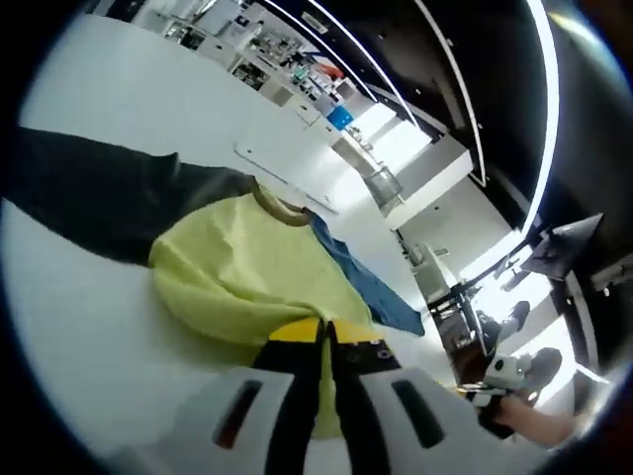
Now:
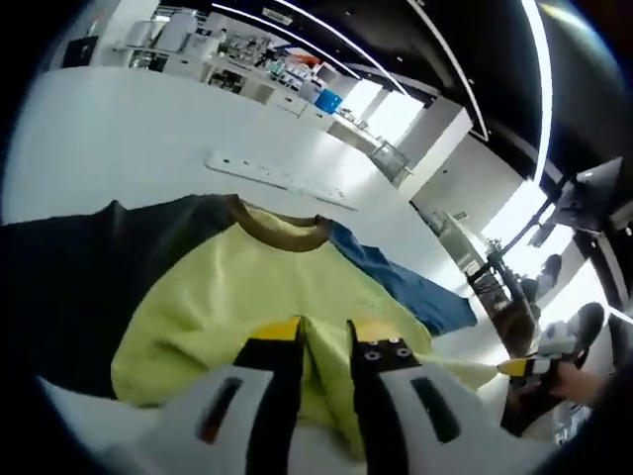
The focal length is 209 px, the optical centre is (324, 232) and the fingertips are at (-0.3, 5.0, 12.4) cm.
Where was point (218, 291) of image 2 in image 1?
[236, 227]
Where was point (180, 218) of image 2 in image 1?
[217, 179]
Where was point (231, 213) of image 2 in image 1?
[249, 186]
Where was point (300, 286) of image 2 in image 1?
[283, 247]
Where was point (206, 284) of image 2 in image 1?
[229, 220]
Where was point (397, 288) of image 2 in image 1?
[352, 274]
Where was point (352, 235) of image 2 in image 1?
[327, 227]
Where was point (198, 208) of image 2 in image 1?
[228, 177]
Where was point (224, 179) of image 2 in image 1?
[245, 164]
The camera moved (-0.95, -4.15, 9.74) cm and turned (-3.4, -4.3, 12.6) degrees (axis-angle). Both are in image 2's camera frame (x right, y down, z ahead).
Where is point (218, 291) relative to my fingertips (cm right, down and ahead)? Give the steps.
In image 1: (236, 227)
Lens distortion: too large to triangulate
Depth ≈ 13.5 cm
Right of the camera ≈ -7.8 cm
Down from the camera ≈ 4.3 cm
From the fingertips = (right, down, depth) - fingertips = (-7.8, 4.3, 13.5) - (-0.3, 5.0, 12.4) = (-7.5, -0.7, 1.1) cm
Between the fingers? no
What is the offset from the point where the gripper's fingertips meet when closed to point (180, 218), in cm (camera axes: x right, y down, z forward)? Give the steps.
In image 1: (217, 179)
Lens distortion: too large to triangulate
Depth ≈ 15.1 cm
Right of the camera ≈ -12.6 cm
Down from the camera ≈ -1.3 cm
From the fingertips = (right, down, depth) - fingertips = (-12.6, -1.3, 15.1) - (-0.3, 5.0, 12.4) = (-12.3, -6.3, 2.7) cm
Between the fingers? no
